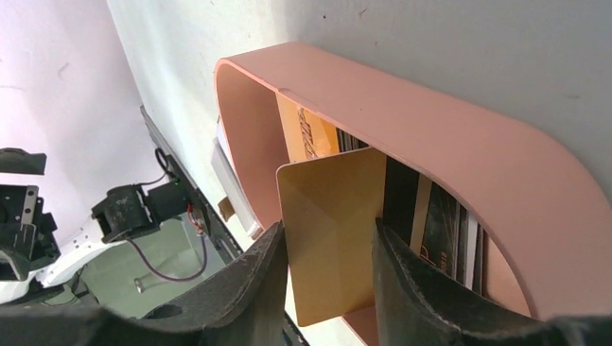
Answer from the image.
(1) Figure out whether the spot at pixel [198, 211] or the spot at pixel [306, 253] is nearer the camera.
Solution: spot at pixel [306, 253]
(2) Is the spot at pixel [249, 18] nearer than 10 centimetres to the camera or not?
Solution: No.
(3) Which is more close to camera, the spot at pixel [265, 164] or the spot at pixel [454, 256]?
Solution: spot at pixel [454, 256]
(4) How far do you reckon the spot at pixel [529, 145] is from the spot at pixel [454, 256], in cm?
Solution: 5.7
